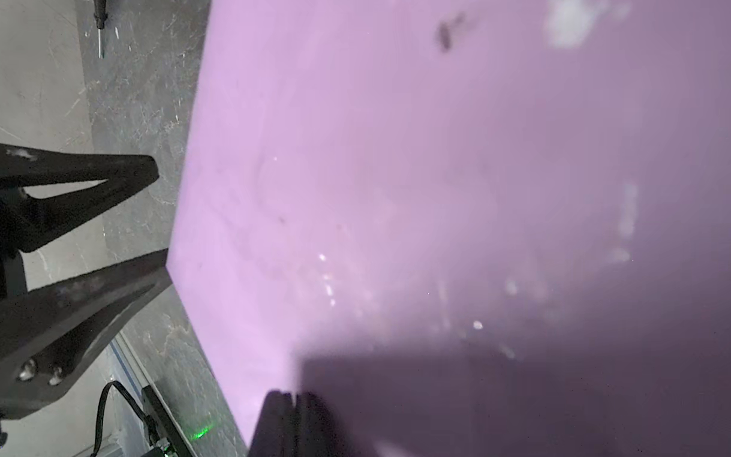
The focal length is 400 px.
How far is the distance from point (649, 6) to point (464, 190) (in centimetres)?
2.6

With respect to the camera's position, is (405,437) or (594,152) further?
(405,437)

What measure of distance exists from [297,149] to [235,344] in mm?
64

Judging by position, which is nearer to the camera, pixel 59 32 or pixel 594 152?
pixel 594 152

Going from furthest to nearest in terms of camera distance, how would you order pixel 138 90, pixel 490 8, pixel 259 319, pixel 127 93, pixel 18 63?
pixel 18 63
pixel 127 93
pixel 138 90
pixel 259 319
pixel 490 8

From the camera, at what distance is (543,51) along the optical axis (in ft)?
0.156

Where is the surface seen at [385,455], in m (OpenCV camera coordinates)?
(0.003, 0.040, 0.084)

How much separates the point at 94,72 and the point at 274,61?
1.489 feet

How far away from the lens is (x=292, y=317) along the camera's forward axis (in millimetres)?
93

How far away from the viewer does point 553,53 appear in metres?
0.047

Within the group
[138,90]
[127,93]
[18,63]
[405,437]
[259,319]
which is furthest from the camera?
[18,63]

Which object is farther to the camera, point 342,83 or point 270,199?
point 270,199

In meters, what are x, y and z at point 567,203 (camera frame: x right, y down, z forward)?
(0.023, -0.003, 0.052)

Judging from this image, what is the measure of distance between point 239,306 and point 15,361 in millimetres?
79

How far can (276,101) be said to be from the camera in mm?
74

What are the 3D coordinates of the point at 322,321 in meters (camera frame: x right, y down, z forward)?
(-0.010, 0.018, 0.087)

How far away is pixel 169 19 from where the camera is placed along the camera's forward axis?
0.251m

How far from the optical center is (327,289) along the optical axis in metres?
0.083

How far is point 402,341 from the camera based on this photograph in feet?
0.247

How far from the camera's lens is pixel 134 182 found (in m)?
0.169

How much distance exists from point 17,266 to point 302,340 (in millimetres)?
161

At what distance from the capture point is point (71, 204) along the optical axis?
0.544 ft

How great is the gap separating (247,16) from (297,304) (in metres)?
0.058
